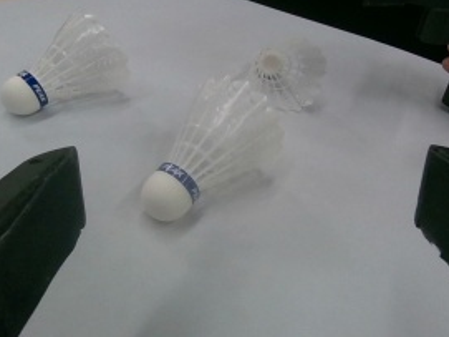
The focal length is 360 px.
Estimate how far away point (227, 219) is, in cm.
19.5
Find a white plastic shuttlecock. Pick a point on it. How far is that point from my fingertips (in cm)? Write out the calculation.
Where the fingertips would meet: pixel (243, 161), depth ≈ 11.4 cm
White plastic shuttlecock: pixel (78, 68), depth ≈ 24.0 cm
Ahead = object depth - fingertip depth = 24.0 - 11.4 = 12.6 cm
Right of the fingertips ≈ -9.9 cm
Down from the fingertips ≈ -5.4 cm
Distance = √(ahead² + right² + down²) = √(12.6² + (-9.9)² + (-5.4)²) = 16.9 cm
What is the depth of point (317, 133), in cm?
28.4
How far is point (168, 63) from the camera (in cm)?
33.9
